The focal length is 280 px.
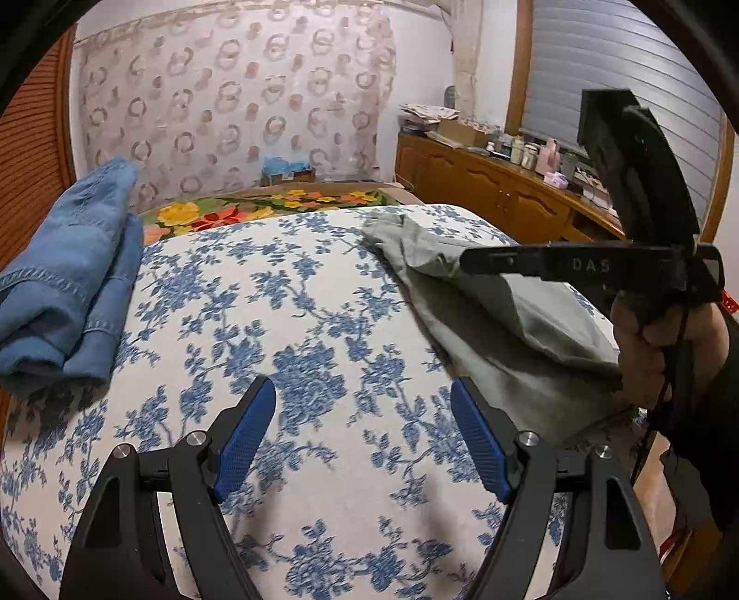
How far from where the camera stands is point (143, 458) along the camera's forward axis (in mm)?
61

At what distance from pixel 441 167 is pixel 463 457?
1843 mm

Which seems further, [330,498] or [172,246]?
[172,246]

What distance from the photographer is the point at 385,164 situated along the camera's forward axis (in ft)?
6.55

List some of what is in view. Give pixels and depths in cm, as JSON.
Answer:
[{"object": "cluttered dresser", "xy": [508, 184], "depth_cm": 122.5}]

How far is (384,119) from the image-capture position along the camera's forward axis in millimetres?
1755

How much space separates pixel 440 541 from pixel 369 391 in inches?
4.00

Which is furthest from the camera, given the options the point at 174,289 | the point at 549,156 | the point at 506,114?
the point at 506,114

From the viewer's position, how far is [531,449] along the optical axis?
2.49 inches

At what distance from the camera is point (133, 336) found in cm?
18.2

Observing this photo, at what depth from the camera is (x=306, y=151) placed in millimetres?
1708

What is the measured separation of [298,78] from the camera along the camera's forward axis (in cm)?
135.4

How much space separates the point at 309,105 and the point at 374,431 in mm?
1999

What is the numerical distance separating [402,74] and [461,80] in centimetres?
43.7

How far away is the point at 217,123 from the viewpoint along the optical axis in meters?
1.34

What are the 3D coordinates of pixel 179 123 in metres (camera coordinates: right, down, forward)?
(-1.132, -1.175, 1.217)

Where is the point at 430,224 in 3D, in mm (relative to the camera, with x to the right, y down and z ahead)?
(95, -121, 378)

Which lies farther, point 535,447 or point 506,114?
point 506,114
